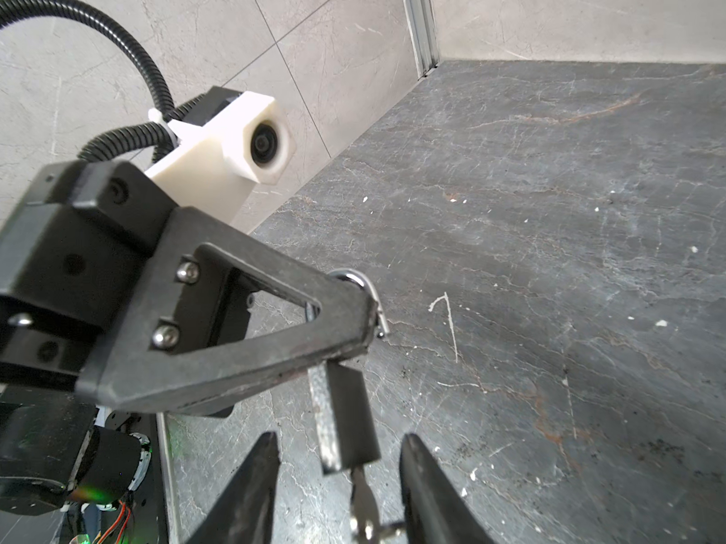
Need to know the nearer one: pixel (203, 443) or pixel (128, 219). pixel (128, 219)
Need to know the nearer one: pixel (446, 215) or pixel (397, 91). pixel (446, 215)
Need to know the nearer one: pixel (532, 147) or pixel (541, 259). pixel (541, 259)
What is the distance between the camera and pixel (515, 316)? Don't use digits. twenty-eight centimetres
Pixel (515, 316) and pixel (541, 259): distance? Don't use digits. six centimetres
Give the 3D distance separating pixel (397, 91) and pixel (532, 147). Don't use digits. thirty-nine centimetres
